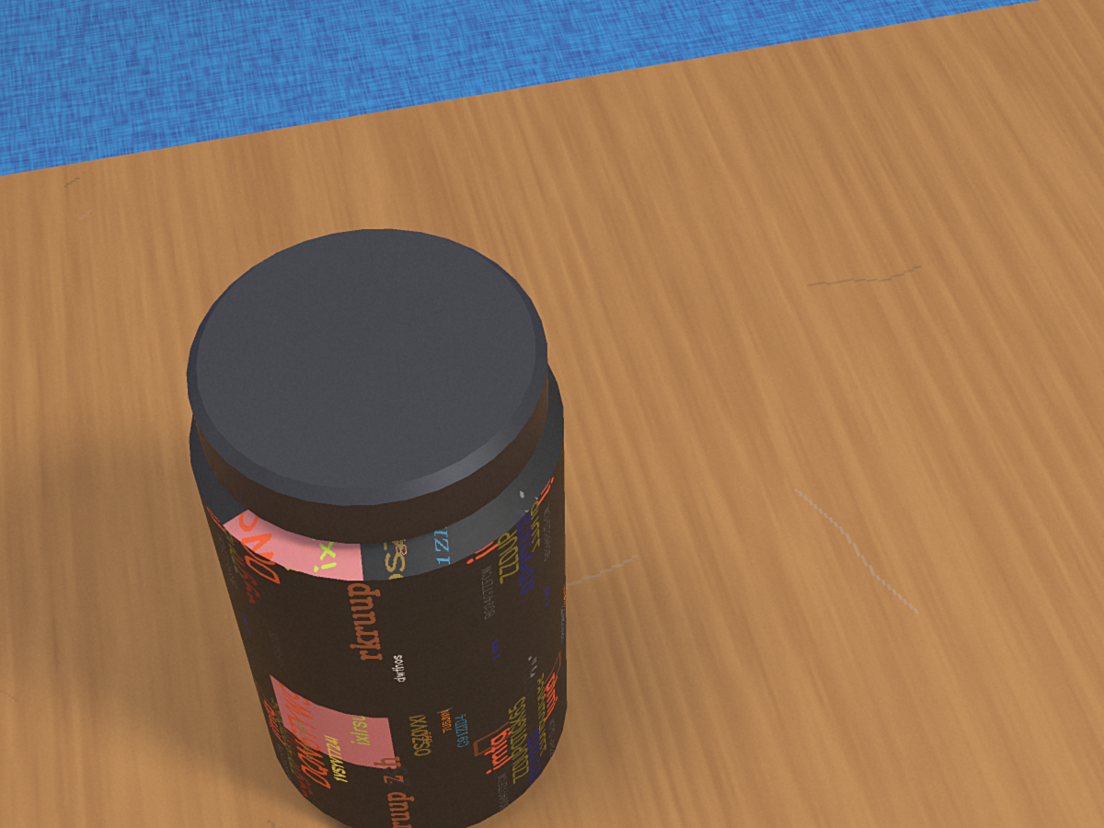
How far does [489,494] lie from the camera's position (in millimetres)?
293

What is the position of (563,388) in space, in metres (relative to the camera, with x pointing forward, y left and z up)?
(0.456, -0.003, 0.007)

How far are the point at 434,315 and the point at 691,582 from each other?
0.457 feet

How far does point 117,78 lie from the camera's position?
1487 millimetres

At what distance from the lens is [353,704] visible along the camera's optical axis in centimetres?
32.8

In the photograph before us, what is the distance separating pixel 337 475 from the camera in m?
0.282

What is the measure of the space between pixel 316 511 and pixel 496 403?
3.5 centimetres

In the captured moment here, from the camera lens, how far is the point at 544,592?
32.9cm

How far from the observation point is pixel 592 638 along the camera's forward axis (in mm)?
409

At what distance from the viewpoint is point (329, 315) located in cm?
30.4

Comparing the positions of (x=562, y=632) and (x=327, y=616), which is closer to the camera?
(x=327, y=616)

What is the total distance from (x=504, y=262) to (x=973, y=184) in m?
0.137

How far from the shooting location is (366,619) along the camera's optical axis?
0.303m

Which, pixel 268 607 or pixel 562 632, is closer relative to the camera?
pixel 268 607

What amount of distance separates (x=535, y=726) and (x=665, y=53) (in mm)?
1200

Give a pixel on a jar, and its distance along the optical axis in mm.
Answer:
[389, 521], 285 mm

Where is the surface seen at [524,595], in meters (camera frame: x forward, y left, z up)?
(0.320, 0.005, -0.033)

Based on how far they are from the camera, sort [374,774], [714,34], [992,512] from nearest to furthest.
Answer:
[374,774], [992,512], [714,34]
